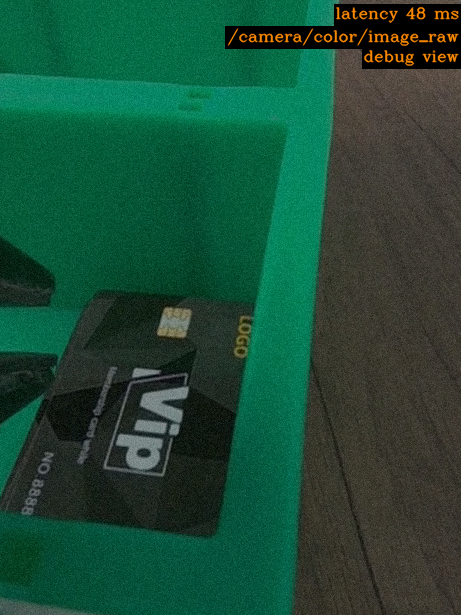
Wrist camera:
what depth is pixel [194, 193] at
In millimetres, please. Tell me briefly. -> It's roughly 156 mm from the lens.
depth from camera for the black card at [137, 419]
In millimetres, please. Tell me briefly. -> Depth: 144 mm.
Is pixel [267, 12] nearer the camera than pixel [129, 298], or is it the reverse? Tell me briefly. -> Pixel [129, 298] is nearer the lens.
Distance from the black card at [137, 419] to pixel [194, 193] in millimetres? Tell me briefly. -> Best guess: 62 mm.
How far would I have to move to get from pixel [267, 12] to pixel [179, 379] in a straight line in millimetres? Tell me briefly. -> Somewhere around 166 mm.
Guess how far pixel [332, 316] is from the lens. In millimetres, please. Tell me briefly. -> Roughly 203 mm from the viewpoint.
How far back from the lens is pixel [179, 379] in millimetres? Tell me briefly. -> Close to 151 mm.
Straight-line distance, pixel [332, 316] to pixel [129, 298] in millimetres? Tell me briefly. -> Around 73 mm, point to point.
